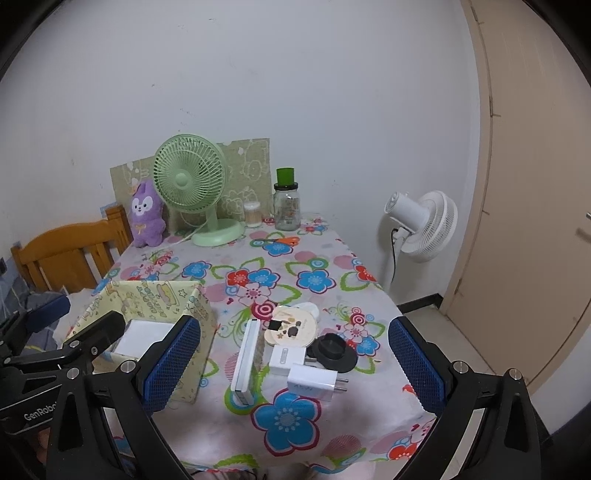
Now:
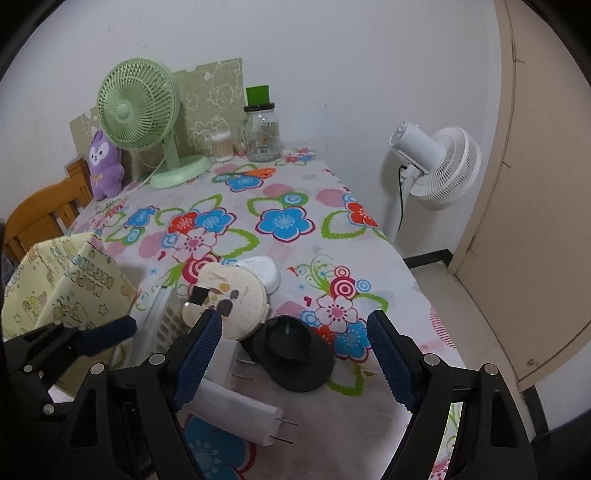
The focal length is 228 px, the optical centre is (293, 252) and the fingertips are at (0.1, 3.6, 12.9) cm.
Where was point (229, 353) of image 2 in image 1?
[302, 353]
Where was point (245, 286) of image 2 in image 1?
[304, 319]
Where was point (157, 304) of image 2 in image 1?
[252, 330]
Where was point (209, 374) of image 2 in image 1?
[292, 364]
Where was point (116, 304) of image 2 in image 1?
[209, 332]
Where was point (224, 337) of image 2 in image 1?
[296, 346]
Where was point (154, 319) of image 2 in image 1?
[253, 338]
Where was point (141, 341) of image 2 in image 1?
[247, 351]
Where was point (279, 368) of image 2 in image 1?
[329, 360]
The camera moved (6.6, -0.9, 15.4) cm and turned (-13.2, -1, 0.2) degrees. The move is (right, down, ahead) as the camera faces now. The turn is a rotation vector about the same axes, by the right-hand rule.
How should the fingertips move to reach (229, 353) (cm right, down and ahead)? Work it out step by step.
Match in image 1: (302, 353)
Lens distortion: too large to triangulate
Depth by eye ~ 15.4 cm
Right of the camera ~ -4.8 cm
Down from the camera ~ 7.6 cm
Offset = (right, down, depth) - fingertips = (-4.8, 7.6, 15.4) - (0.1, 3.6, 12.9) = (-4.9, 4.0, 2.5) cm
Between the fingers? no
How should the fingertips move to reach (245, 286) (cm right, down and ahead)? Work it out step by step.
Match in image 1: (304, 319)
Lens distortion: small
Without the rotation = (304, 319) rotated by (13.2, 1, -0.2) degrees = (308, 265)
Parallax in x = 308 - 245 = 63 px
Pixels from centre = 308 - 293 = 15 px
Depth = (focal length * move right - pixels from centre * move ahead) / parallax = (228 * 6.6 - 15 * 15.4) / 63 = (1504.8 - 231) / 63 = 1273.8 / 63 = 20.2 cm
Right of the camera = (x - centre x) * depth / focal length = (245 - 293) * 20.2 / 228 = -4.3 cm
Down from the camera = (y - centre y) * depth / focal length = (286 - 252) * 20.2 / 228 = 3.0 cm
Offset = (right, down, depth) - fingertips = (-4.3, 3.0, 20.2) - (0.1, 3.6, 12.9) = (-4.4, -0.6, 7.3) cm
Between the fingers? no
